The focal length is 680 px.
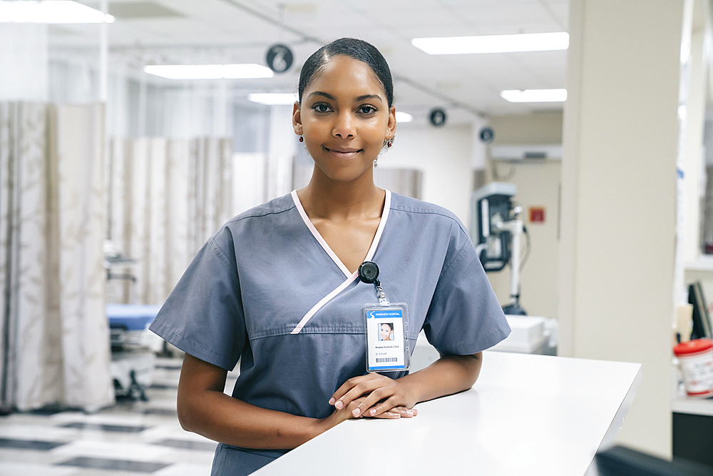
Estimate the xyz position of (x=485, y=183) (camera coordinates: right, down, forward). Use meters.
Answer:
(1.97, -0.83, 10.42)

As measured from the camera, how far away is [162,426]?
4418 mm

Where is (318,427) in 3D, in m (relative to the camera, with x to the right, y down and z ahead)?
(-0.06, 0.32, 1.14)

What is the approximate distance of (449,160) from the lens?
1168cm

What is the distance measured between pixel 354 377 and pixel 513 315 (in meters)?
1.73

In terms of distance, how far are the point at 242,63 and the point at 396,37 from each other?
6.30ft

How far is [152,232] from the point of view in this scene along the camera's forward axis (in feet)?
21.3

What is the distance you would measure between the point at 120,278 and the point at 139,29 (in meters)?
2.22

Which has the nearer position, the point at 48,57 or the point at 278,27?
the point at 48,57

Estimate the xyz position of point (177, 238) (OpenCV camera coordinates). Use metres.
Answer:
(-1.67, 0.00, 6.38)

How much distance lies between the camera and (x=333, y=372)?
3.87ft

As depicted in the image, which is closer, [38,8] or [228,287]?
[228,287]

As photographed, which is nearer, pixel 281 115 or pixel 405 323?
pixel 405 323

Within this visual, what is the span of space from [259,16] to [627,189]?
162 inches

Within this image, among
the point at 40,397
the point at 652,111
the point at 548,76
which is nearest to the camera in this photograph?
the point at 652,111

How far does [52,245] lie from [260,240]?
375cm

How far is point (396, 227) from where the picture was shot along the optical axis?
4.26ft

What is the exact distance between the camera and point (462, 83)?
7973mm

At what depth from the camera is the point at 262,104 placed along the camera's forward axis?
9.58m

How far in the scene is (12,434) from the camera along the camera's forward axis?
4.11 m

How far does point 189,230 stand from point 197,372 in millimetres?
5298

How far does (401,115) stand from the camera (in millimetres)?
10695

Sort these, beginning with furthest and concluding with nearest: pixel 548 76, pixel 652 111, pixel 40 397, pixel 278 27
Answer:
1. pixel 548 76
2. pixel 278 27
3. pixel 40 397
4. pixel 652 111
